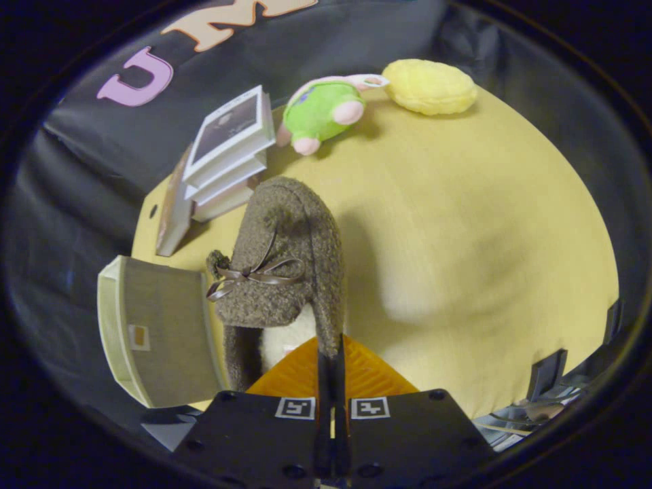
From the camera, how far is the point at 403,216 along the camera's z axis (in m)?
0.266

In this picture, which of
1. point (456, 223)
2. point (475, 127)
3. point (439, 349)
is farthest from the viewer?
point (475, 127)

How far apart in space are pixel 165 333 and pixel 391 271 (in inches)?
13.01

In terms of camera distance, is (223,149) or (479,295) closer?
(479,295)

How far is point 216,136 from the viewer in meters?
0.326

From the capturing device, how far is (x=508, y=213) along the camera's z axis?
0.214 meters

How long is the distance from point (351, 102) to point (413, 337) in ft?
1.145

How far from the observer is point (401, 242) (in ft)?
0.832

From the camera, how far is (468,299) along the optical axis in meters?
0.198

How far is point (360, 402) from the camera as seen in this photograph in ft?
0.202

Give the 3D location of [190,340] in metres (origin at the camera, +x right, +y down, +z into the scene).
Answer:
(-0.219, 0.171, 0.275)

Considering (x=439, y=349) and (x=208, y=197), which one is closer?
(x=439, y=349)

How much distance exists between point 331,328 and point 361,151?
1.050ft

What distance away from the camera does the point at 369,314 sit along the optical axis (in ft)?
0.753

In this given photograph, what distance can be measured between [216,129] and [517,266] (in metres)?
0.545

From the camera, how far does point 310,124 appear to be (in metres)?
0.294

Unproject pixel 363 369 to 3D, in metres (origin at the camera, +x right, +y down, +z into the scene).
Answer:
(0.018, 0.073, 0.095)

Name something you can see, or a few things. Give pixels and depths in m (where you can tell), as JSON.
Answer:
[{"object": "yellow cushion", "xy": [430, 86]}, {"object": "round yellow table", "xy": [473, 224], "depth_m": 0.228}, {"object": "green plush", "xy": [320, 112], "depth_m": 0.274}, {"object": "open box", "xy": [157, 329], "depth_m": 0.227}]
